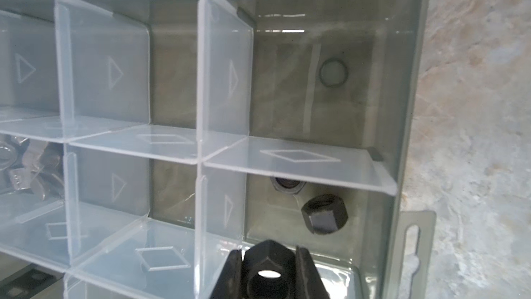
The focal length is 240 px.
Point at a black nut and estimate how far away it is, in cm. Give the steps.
Location: (325, 214)
Edge pixels: (304, 221), (345, 207)
Apparent size = √((345 - 304)² + (221 - 207)²) = 43 px
Actual size ≈ 2.4 cm
Distance from the camera = focal length × actual size / apparent size = 240 × 2.4 / 43 = 13.4 cm
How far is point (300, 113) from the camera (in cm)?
13.8
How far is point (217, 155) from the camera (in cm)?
10.4
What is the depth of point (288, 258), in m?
0.090
